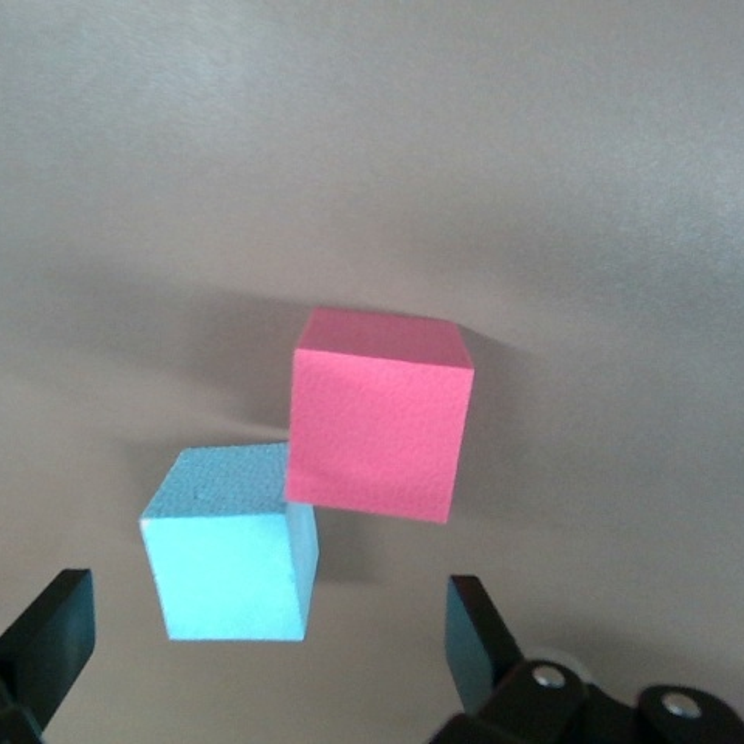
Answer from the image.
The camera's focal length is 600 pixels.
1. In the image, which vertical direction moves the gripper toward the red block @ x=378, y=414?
Up.
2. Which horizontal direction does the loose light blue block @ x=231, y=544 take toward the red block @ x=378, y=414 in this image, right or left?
Right.
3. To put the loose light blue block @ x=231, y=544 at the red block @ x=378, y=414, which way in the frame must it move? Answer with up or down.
Up.
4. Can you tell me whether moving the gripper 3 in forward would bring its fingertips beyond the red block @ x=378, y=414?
Yes.
